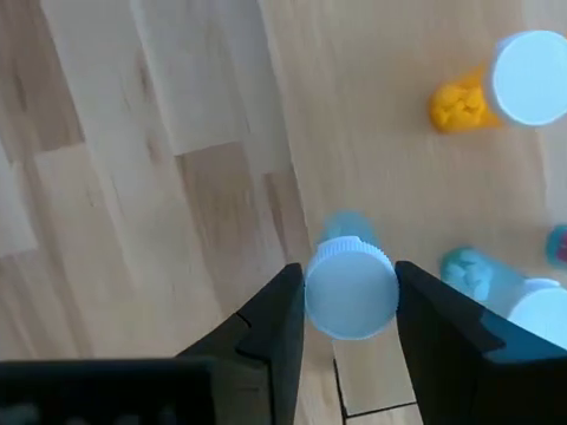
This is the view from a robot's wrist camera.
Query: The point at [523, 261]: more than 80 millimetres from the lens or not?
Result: Yes.
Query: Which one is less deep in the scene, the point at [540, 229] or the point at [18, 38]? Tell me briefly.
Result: The point at [540, 229].
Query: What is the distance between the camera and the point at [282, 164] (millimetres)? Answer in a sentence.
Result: That's 217 millimetres.
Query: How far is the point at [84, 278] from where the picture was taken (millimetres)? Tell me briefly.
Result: Looks like 229 millimetres.
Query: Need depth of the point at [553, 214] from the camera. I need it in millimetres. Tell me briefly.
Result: Roughly 170 millimetres.
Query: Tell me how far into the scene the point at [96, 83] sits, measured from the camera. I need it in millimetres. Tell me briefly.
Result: Maybe 214 millimetres.
